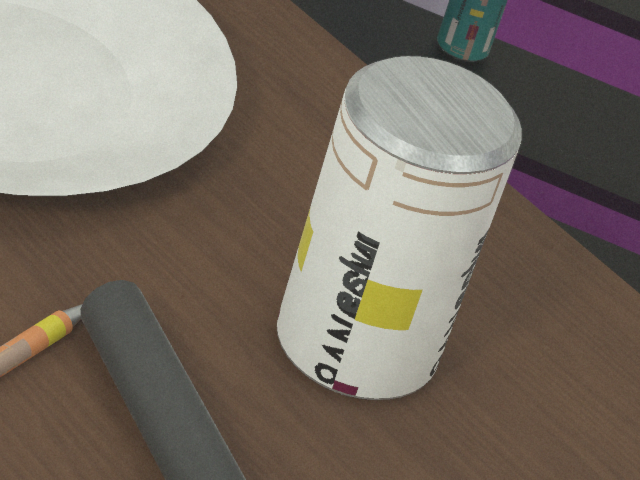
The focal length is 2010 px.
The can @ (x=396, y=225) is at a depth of 71.8 centimetres.
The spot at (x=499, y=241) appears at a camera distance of 87.3 centimetres.
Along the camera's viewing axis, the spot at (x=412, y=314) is 74.5 centimetres out.
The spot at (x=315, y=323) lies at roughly 75.9 centimetres from the camera.
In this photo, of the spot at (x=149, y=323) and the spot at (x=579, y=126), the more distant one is the spot at (x=579, y=126).
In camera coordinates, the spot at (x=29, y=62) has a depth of 88.5 centimetres.
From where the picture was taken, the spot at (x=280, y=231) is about 84.3 centimetres away.
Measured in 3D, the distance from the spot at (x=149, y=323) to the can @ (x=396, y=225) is 10.1 centimetres.
